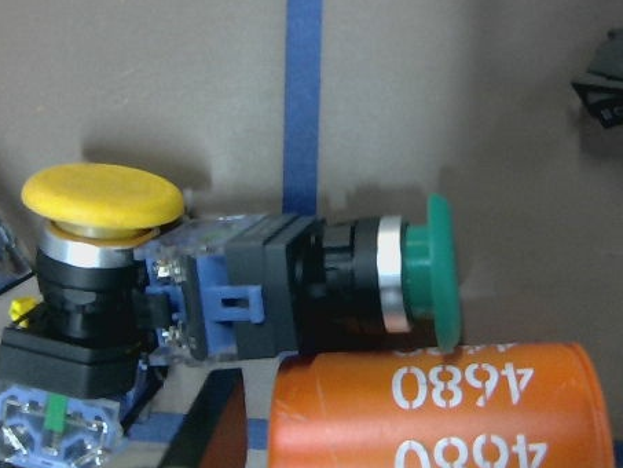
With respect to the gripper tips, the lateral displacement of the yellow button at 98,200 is 8.2 centimeters left.
